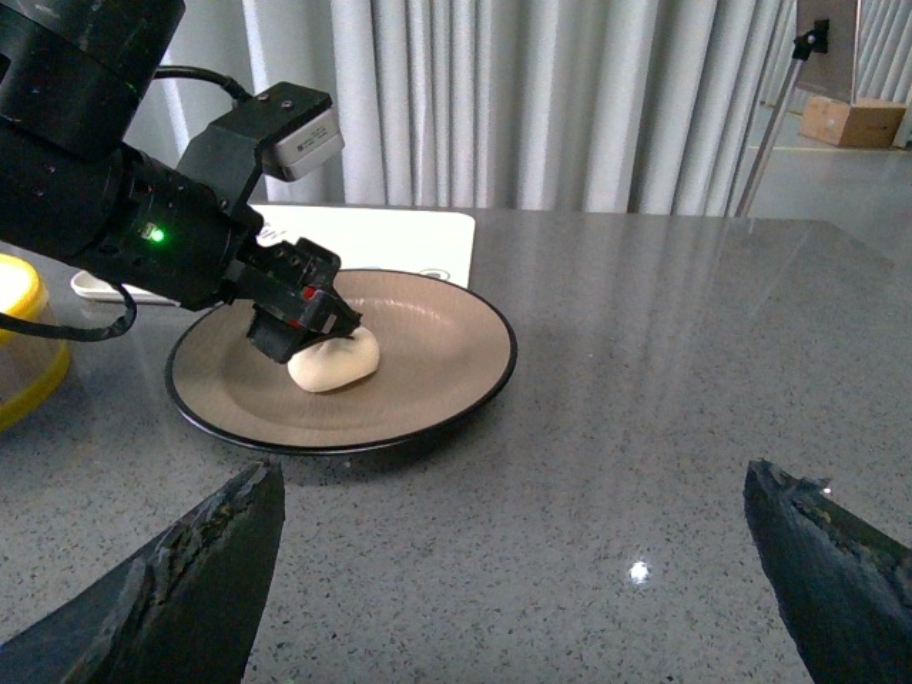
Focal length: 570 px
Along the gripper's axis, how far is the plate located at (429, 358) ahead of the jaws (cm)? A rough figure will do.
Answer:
Roughly 26 centimetres.
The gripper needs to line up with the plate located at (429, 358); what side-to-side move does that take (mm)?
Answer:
Something like 28 millimetres to the left.
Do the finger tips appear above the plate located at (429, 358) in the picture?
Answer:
No.
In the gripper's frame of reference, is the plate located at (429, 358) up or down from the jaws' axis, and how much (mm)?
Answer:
The gripper should go 133 millimetres down.
